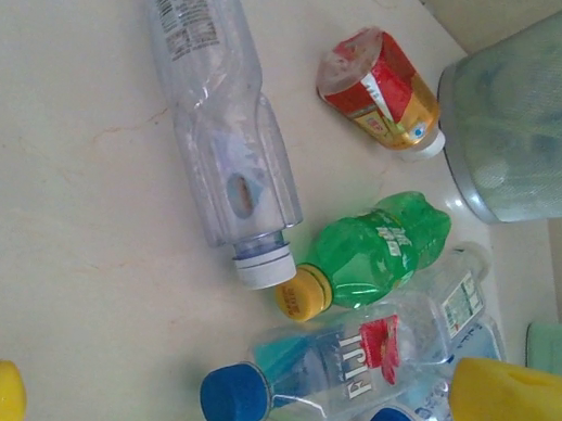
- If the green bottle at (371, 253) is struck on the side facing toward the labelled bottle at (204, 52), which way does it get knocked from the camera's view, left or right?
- right
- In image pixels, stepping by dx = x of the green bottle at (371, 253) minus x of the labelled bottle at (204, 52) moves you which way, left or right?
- right
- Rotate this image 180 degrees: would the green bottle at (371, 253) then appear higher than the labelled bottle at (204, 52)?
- yes
